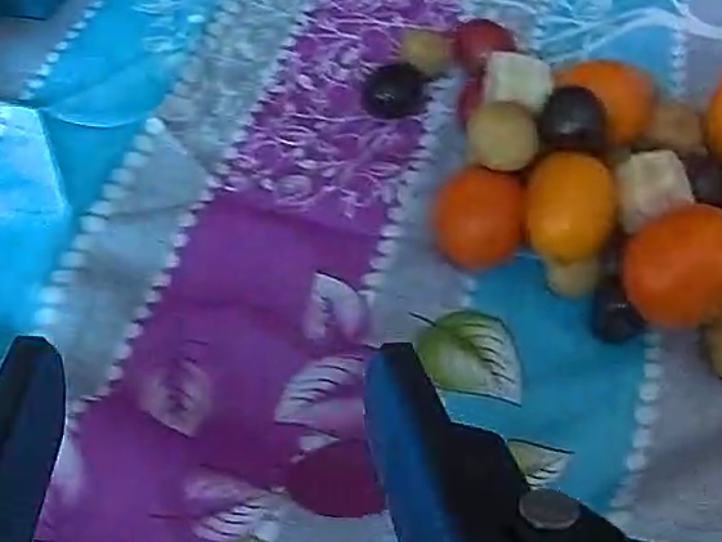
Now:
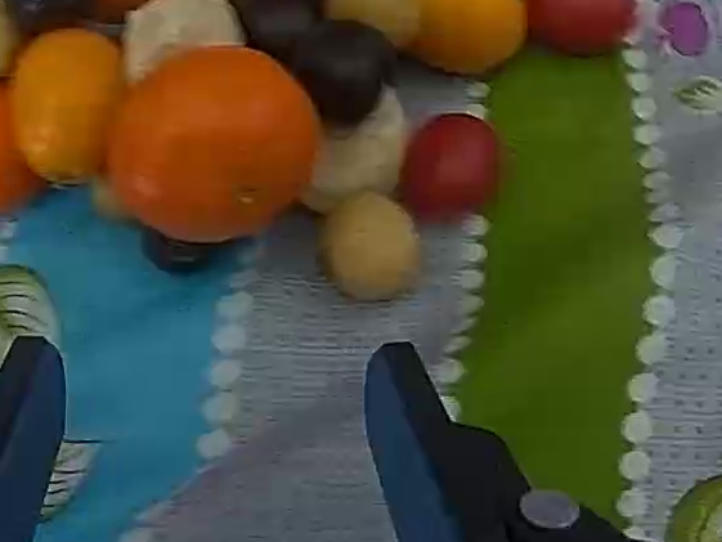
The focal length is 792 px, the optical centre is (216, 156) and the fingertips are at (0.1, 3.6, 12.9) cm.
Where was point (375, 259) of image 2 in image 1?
out of view
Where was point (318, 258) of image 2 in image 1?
[702, 347]
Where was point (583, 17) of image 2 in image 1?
out of view
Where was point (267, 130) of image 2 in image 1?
out of view
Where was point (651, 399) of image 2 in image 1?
out of view
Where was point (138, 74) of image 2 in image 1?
[646, 206]
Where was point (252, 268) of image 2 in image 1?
[659, 347]
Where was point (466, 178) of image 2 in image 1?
out of view
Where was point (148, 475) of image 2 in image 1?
[595, 479]
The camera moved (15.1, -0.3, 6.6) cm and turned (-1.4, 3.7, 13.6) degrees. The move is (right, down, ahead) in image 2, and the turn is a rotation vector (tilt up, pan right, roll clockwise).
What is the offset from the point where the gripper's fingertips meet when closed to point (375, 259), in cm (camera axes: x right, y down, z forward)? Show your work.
In image 1: out of view, so can't triangulate
Depth ≈ 18.1 cm
Right of the camera = (x - centre x) * depth / focal length = (375 - 216) * 18.1 / 792 = 3.6 cm
Down from the camera = (y - centre y) * depth / focal length = (259 - 156) * 18.1 / 792 = 2.4 cm
From the fingertips = (right, down, depth) - fingertips = (3.6, 2.4, 18.1) - (0.1, 3.6, 12.9) = (3.5, -1.2, 5.2) cm
If I closed now, would that point be between the fingertips? no
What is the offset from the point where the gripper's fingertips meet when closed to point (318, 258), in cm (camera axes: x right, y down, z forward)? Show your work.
In image 1: (702, 347)
Lens distortion: too large to triangulate
Depth ≈ 20.0 cm
Right of the camera = (x - centre x) * depth / focal length = (318 - 216) * 20.0 / 792 = 2.6 cm
Down from the camera = (y - centre y) * depth / focal length = (258 - 156) * 20.0 / 792 = 2.6 cm
From the fingertips = (right, down, depth) - fingertips = (2.6, 2.6, 20.0) - (0.1, 3.6, 12.9) = (2.5, -1.0, 7.1) cm
If I closed now, would that point be between the fingertips? no
